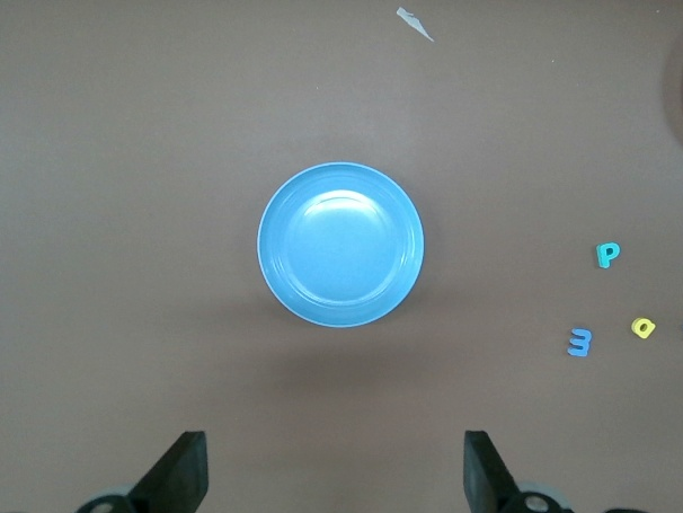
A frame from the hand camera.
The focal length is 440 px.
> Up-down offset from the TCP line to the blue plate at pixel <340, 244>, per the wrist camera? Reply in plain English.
To line the gripper up with the blue plate at pixel <340, 244> in its own frame, it must move 0.068 m up.
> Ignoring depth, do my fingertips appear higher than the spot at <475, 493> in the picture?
Yes.
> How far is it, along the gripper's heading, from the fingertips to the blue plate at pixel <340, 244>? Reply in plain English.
Ignoring sideways offset, the blue plate at pixel <340, 244> is ahead of the fingertips along the gripper's pointing direction by 0.381 m.
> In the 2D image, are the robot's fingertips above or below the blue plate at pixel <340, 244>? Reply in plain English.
In the 2D image, the robot's fingertips are below the blue plate at pixel <340, 244>.
